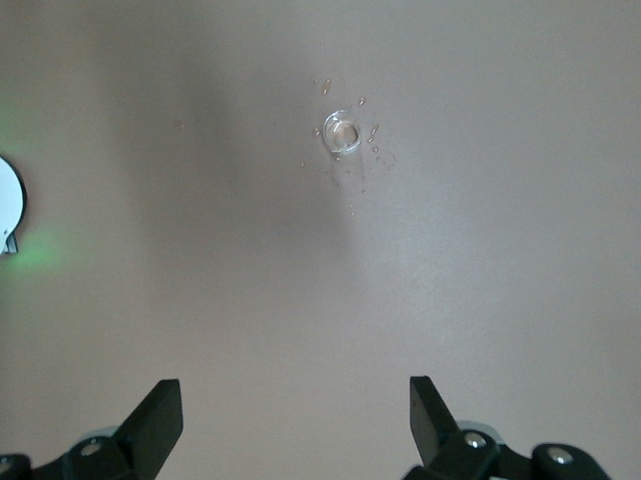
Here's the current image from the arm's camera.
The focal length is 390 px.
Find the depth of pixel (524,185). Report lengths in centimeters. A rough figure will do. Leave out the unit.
53

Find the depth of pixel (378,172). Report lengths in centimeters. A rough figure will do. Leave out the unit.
55

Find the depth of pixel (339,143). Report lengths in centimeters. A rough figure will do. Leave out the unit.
55

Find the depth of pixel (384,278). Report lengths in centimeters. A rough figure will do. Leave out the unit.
57

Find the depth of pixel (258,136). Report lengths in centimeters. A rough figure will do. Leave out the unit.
56

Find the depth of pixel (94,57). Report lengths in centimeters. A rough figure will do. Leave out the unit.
58

